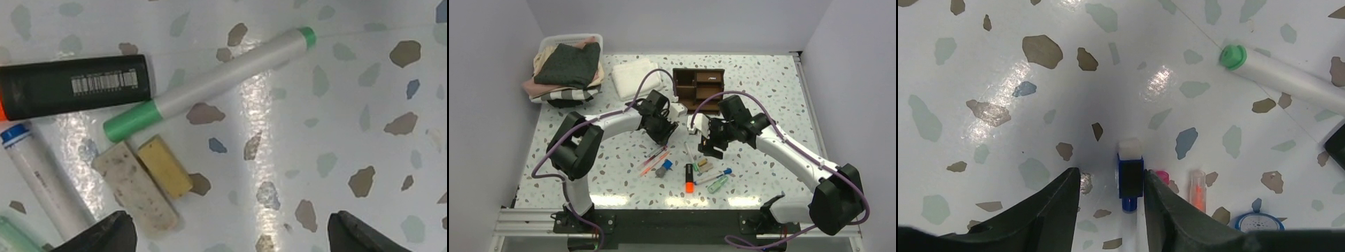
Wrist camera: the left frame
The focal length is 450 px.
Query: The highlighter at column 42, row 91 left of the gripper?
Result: Yes.
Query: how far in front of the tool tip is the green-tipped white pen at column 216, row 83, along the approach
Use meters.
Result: 0.109 m.
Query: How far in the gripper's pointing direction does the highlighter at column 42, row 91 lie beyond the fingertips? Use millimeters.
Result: 90 mm.
